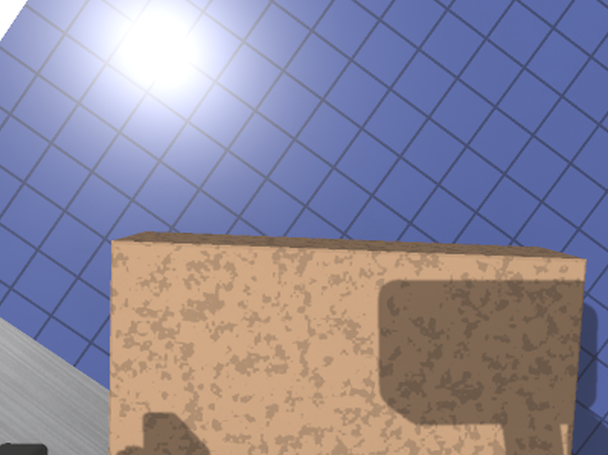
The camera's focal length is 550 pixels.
The estimated depth of the box at pixel (x=340, y=370) from the camera is 15.0 centimetres.
From the viewpoint of this photo, pixel (x=130, y=250) is 14.8 centimetres away.
Measured point to point, pixel (x=90, y=253) and the box at pixel (x=340, y=370) are 9.0 centimetres apart.
The actual distance between pixel (x=130, y=250) and pixel (x=90, y=280) is close to 4.2 centimetres.
Relative to the camera, pixel (x=90, y=280) sits at a depth of 18.2 centimetres.
A straight line from pixel (x=22, y=84) to pixel (x=192, y=445) would be 12.2 centimetres long.
Judging by eye, pixel (x=22, y=84) is 17.7 centimetres from the camera.
Comparing pixel (x=192, y=445) with pixel (x=159, y=194), the nearer to the camera is pixel (x=192, y=445).
